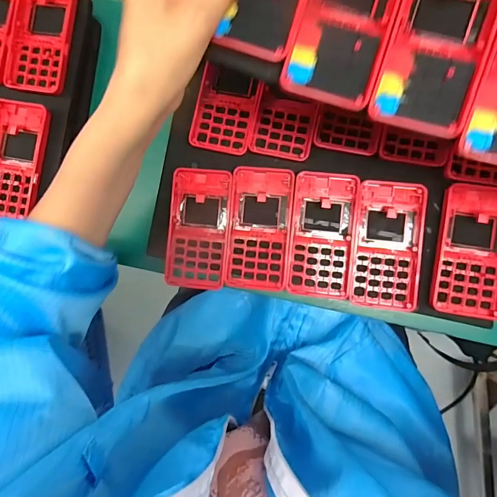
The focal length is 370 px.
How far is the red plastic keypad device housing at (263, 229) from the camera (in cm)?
37.9
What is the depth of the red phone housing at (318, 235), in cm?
36.9
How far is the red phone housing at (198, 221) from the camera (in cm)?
38.7
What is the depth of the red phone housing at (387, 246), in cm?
36.1
